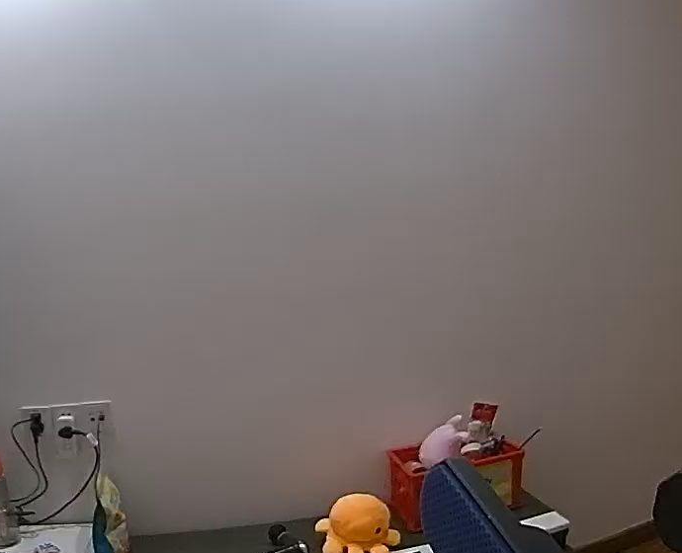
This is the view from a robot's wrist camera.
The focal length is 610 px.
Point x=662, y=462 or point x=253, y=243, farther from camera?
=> point x=662, y=462
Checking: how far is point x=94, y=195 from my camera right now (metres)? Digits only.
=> 1.46
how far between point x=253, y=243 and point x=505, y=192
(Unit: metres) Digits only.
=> 0.75
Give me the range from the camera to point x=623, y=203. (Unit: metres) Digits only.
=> 1.84
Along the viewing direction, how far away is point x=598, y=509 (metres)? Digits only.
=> 1.82
